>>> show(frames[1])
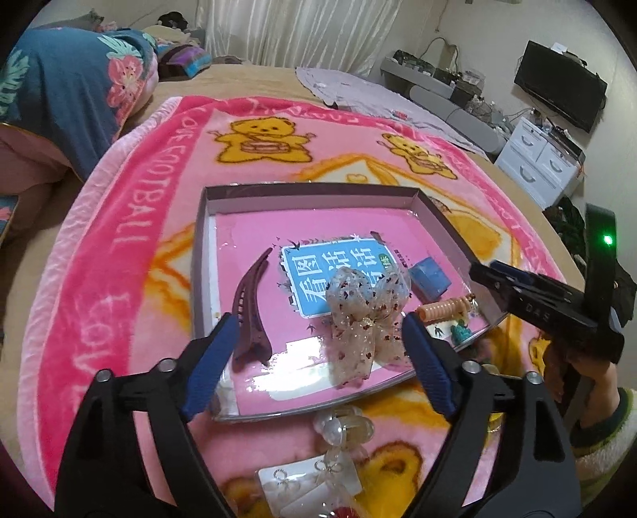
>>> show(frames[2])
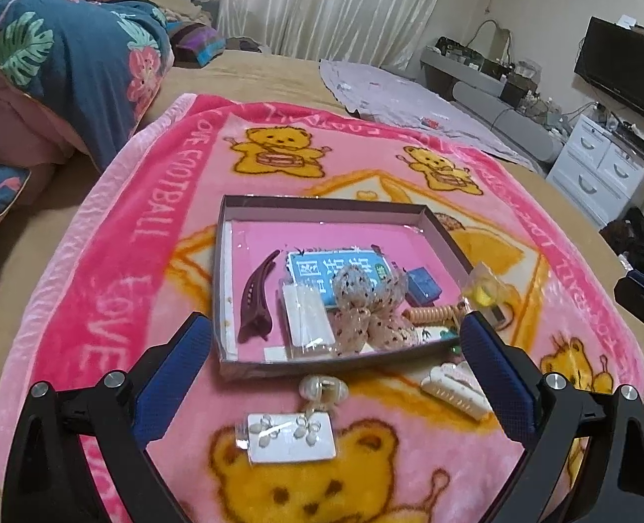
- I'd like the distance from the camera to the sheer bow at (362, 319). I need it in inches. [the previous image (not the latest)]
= 7.3
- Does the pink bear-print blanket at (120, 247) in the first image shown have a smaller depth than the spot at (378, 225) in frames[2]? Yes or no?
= Yes.
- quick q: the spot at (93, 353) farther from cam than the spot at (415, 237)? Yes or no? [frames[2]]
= No.
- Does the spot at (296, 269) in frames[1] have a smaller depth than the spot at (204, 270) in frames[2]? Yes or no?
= Yes.
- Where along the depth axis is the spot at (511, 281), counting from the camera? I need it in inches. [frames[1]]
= 6.3
